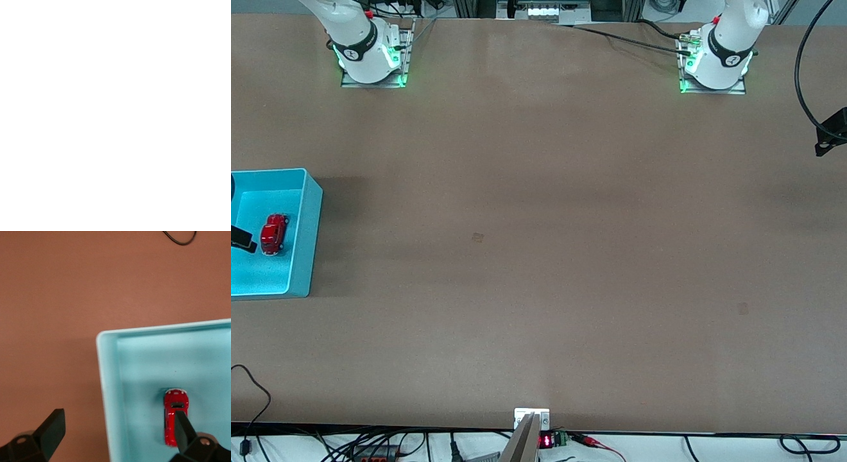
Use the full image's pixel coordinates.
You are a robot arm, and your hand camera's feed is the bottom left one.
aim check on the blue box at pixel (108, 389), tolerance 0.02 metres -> no
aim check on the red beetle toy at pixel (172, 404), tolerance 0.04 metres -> no
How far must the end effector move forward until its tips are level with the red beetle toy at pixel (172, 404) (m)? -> 0.158
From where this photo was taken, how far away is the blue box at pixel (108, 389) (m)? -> 0.289
